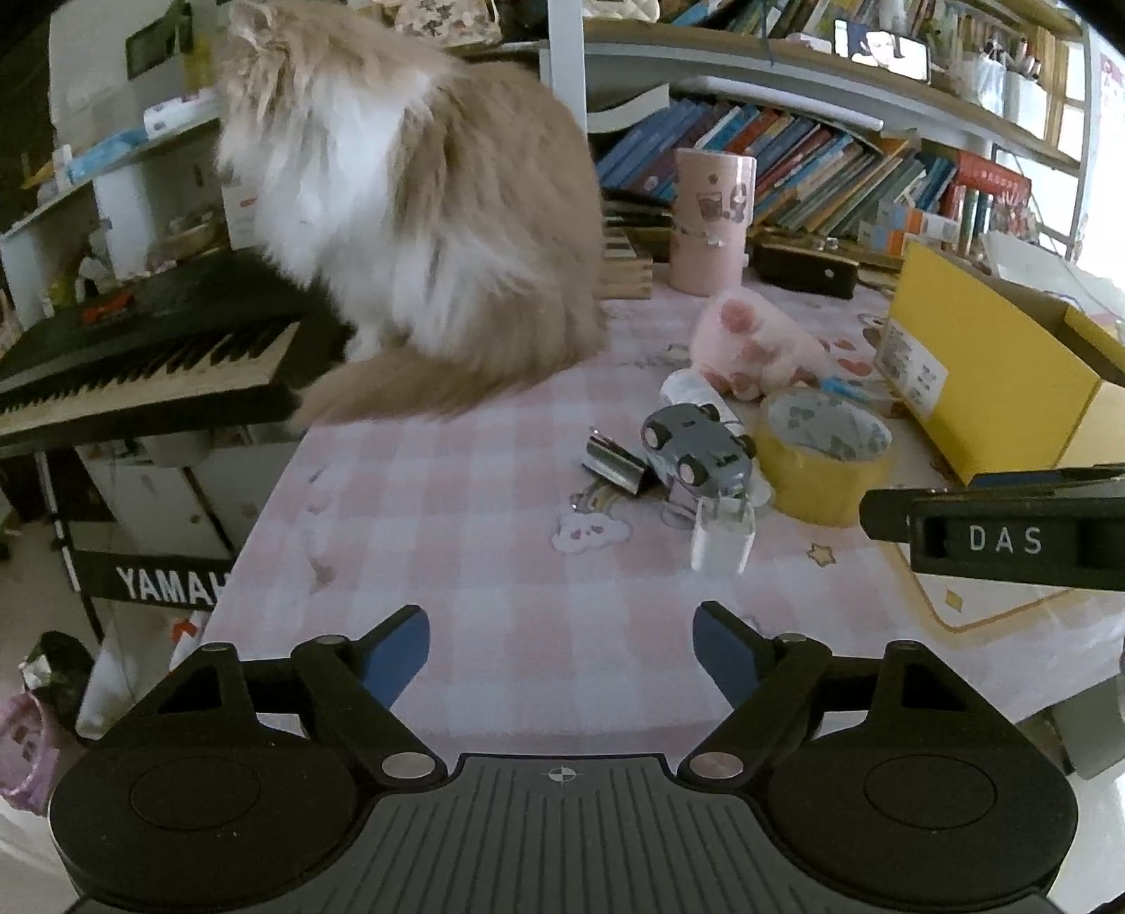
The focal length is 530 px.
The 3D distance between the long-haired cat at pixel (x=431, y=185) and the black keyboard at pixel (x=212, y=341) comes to 348 millimeters.
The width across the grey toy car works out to 57 millimeters.
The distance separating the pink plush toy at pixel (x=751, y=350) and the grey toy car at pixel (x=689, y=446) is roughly 121 millimeters.
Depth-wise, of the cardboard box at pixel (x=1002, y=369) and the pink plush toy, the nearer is the cardboard box.
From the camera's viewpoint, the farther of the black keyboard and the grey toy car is the black keyboard.
